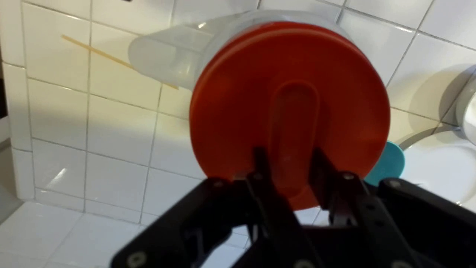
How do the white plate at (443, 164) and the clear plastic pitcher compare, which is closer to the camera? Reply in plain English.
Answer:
Comparing the white plate at (443, 164) with the clear plastic pitcher, the nearer to the camera is the clear plastic pitcher.
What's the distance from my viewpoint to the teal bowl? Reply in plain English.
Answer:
The range from the camera to the teal bowl is 40.3 centimetres.
